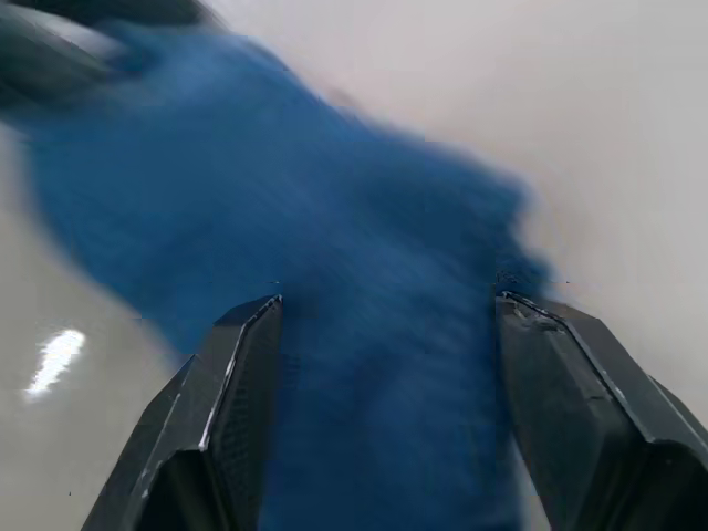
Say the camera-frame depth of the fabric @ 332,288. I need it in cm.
9.9 cm
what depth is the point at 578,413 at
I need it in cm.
6.4 cm
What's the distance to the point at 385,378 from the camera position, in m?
0.091 m
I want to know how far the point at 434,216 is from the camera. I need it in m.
0.102 m
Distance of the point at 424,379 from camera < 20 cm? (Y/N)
Y
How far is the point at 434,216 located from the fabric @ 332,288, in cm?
2.9 cm
